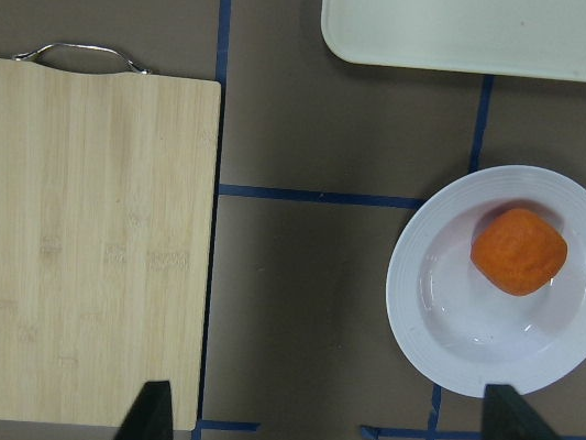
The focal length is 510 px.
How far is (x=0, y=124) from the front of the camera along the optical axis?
1.431 feet

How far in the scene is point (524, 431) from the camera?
0.122m

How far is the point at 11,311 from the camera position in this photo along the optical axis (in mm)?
461

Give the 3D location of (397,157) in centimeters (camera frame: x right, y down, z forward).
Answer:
(9.7, -5.8, 48.1)

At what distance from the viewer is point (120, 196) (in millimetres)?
453

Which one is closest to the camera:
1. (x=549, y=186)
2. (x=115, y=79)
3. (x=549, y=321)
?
(x=115, y=79)

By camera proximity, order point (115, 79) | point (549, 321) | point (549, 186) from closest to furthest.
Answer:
point (115, 79)
point (549, 186)
point (549, 321)

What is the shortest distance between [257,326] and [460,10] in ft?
1.128

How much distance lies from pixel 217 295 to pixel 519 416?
382 mm

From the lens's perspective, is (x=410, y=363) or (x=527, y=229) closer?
(x=527, y=229)

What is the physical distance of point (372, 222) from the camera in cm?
48.9

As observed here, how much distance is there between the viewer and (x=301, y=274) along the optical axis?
49.0cm

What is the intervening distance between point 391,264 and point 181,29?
27.8cm

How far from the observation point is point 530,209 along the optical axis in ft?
1.567

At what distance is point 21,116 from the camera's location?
43.7 centimetres

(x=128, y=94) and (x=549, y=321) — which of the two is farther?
(x=549, y=321)

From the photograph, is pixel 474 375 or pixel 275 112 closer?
pixel 275 112

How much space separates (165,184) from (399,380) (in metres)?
0.302

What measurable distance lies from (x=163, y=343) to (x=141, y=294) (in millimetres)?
52

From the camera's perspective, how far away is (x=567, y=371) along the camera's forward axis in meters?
0.500

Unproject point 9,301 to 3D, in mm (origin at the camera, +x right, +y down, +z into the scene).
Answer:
(-261, 75, 460)

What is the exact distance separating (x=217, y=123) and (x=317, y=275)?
17.1 cm

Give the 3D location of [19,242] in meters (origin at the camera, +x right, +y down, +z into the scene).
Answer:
(-0.247, 0.020, 0.452)
